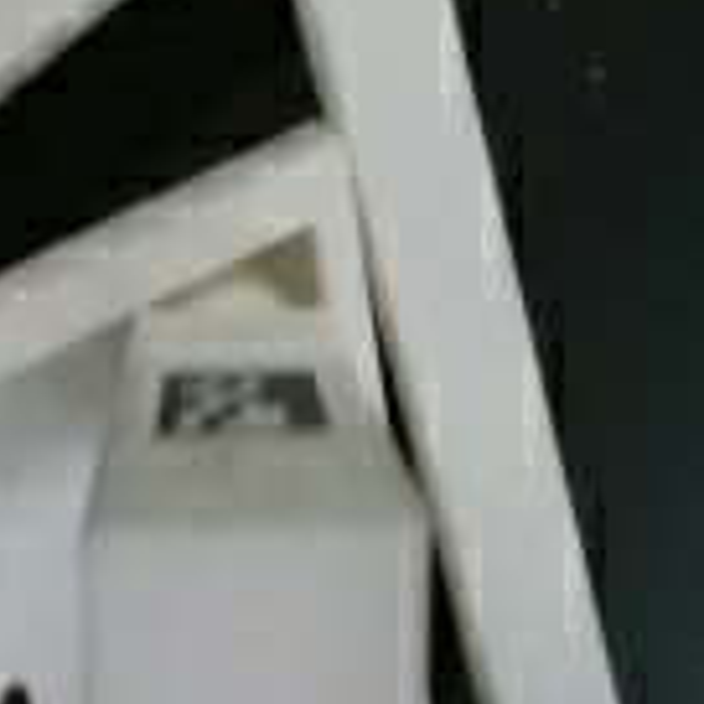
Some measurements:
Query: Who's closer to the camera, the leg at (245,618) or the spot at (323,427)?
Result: The leg at (245,618).
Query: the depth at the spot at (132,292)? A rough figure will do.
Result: Around 14 centimetres.
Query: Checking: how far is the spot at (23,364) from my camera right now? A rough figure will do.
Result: Around 14 centimetres.
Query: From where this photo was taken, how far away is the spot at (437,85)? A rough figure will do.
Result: Around 13 centimetres.
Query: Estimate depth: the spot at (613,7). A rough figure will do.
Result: Around 17 centimetres.
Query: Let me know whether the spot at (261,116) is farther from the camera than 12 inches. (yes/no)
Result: No.
